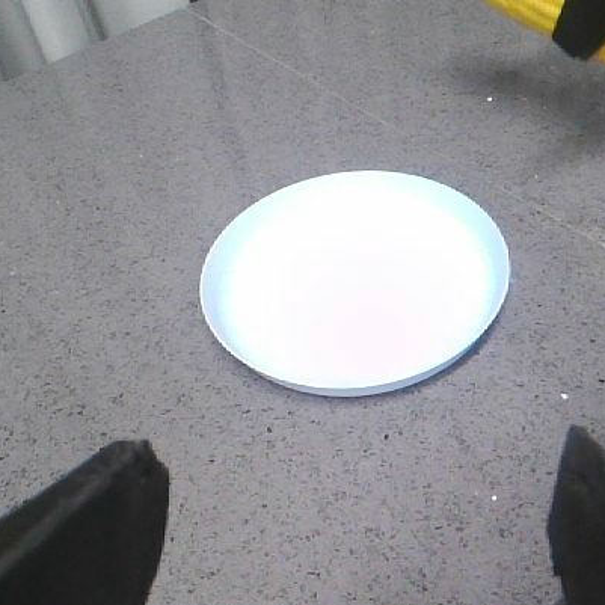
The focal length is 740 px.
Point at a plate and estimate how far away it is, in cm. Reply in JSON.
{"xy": [352, 282], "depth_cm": 45.2}
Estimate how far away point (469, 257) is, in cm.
45.0
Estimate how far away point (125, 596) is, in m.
0.10
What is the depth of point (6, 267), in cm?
49.5
